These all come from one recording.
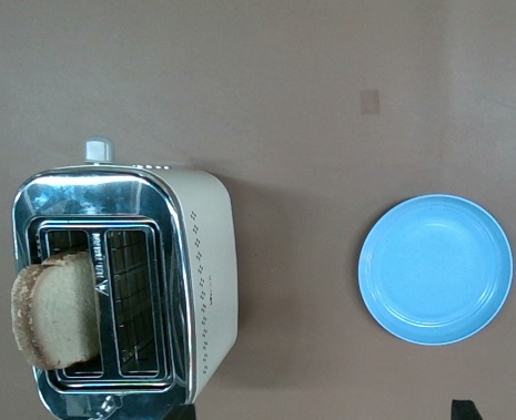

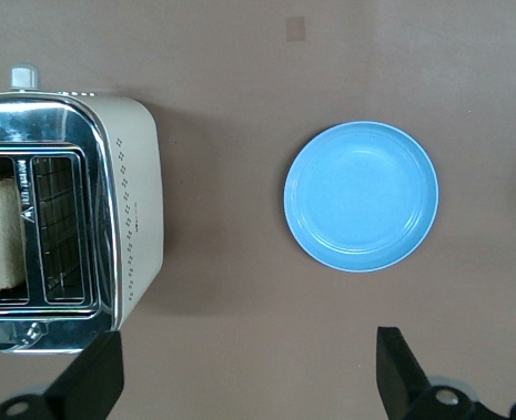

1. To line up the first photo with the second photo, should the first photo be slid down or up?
Up.
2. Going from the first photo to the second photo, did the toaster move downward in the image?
No.
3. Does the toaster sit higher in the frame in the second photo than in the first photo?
Yes.
